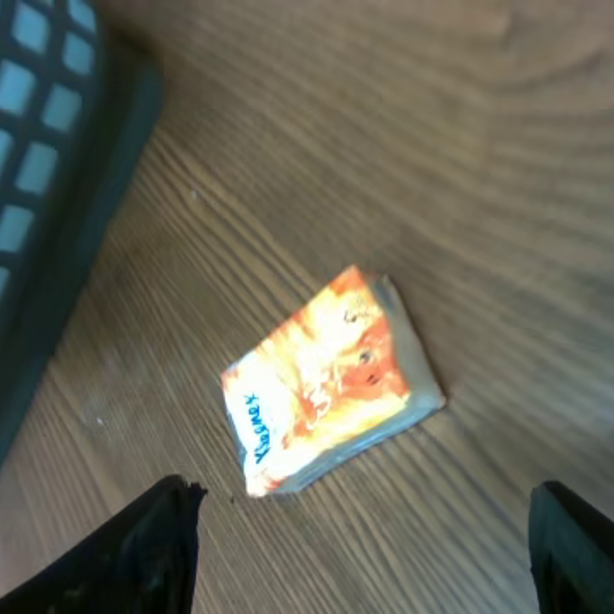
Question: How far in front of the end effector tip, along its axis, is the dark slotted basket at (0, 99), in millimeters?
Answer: About 203 mm.

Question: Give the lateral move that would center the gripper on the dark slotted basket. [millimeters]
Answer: 179 mm left.

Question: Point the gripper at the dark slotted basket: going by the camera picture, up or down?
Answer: Up.

